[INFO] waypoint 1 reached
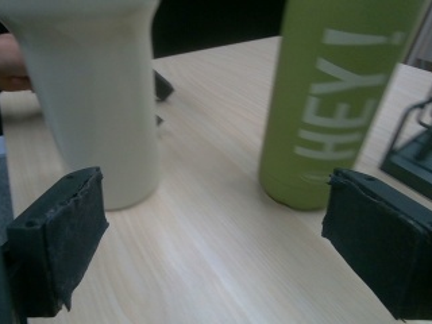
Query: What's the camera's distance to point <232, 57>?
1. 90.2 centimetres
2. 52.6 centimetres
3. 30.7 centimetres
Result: 2.
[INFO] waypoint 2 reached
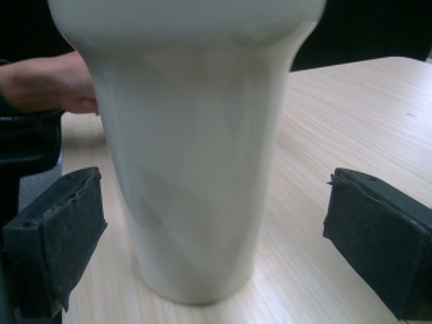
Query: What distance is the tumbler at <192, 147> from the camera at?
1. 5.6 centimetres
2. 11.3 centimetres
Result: 2.
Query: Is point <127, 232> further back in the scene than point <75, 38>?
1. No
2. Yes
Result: 2.
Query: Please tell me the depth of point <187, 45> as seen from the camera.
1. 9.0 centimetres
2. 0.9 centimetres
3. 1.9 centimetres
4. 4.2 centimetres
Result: 1.
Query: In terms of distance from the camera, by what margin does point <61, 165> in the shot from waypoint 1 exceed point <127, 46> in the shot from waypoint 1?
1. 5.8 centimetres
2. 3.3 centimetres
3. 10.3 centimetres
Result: 3.
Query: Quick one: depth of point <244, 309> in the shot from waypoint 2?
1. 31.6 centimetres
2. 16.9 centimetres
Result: 2.
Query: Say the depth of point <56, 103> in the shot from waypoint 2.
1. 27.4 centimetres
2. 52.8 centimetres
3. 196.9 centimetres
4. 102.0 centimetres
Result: 1.
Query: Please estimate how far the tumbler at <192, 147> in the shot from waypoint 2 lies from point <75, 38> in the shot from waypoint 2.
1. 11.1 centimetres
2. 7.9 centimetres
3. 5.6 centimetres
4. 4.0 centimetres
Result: 3.
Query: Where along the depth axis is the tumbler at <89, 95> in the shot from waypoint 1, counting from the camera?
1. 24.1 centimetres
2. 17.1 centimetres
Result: 2.
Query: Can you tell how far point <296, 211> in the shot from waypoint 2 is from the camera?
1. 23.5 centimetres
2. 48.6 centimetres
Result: 1.
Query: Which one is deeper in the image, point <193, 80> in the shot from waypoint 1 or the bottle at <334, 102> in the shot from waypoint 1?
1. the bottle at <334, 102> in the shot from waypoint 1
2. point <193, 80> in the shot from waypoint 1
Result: 2.
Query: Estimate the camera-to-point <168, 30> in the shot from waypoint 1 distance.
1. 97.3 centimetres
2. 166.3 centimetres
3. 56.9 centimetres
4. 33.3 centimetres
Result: 3.
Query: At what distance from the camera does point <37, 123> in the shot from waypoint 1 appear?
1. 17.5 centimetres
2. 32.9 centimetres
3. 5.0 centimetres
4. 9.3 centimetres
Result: 2.
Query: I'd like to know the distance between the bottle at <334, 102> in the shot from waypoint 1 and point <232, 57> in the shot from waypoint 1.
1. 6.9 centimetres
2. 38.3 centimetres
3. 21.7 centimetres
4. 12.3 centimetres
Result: 2.
